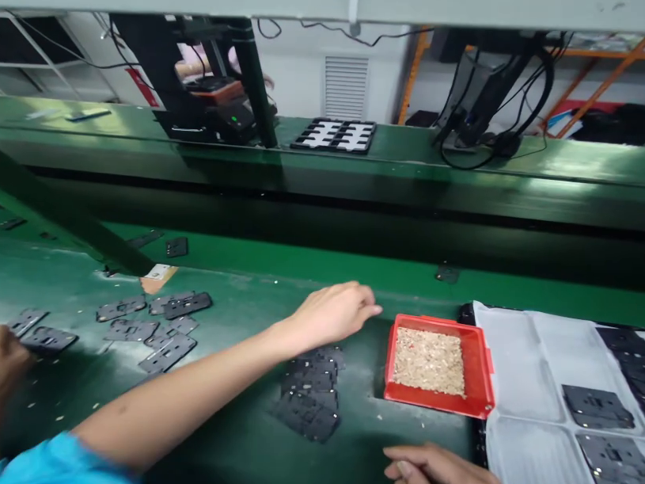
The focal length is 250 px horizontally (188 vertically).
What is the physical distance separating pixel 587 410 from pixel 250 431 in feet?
1.42

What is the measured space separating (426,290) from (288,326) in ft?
0.97

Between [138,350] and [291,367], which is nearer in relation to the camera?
[291,367]

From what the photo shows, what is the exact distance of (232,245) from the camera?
556mm

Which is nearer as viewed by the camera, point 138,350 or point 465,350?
point 465,350

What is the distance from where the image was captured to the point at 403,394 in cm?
30.0

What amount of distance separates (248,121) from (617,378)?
1.22 m

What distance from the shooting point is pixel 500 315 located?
37.1 centimetres

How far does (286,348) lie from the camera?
0.790 feet

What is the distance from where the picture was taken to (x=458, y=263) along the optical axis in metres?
0.50

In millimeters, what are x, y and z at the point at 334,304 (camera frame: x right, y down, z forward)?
(16, 94, 274)

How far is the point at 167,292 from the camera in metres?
0.46

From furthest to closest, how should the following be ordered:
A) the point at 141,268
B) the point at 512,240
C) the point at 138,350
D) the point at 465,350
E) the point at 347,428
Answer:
1. the point at 512,240
2. the point at 141,268
3. the point at 138,350
4. the point at 465,350
5. the point at 347,428

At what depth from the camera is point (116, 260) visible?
0.48 m

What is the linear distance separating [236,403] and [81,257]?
507 millimetres

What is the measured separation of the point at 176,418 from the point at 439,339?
0.35 m

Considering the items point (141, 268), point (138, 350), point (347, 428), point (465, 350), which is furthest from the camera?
point (141, 268)

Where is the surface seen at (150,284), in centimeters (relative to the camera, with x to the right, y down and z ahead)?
(-31.8, 10.9, 47.7)

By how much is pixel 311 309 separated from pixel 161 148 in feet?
3.67

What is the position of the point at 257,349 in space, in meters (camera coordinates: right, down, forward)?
(-0.065, 0.144, 0.243)

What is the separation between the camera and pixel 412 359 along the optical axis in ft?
1.11

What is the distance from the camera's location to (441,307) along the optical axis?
40.9 centimetres
